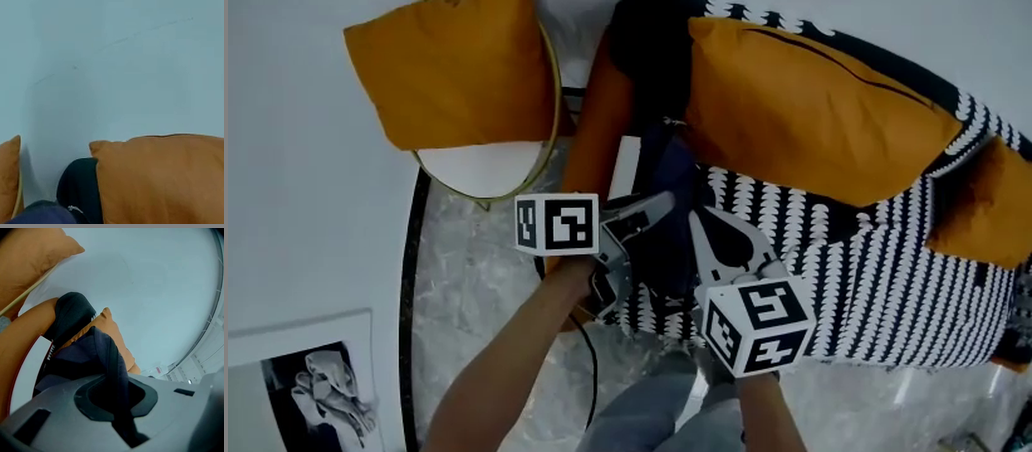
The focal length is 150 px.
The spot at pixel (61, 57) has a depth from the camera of four hundred sixty-eight millimetres.
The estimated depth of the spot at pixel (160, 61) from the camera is four hundred thirty-nine millimetres.
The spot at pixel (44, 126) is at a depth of four hundred ninety-nine millimetres.
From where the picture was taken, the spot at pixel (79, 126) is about four hundred eighty-nine millimetres away.
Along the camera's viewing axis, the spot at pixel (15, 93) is four hundred eighty-eight millimetres out.
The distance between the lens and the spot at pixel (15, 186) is three hundred eighty-seven millimetres.
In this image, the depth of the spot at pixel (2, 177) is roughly three hundred seventy-three millimetres.
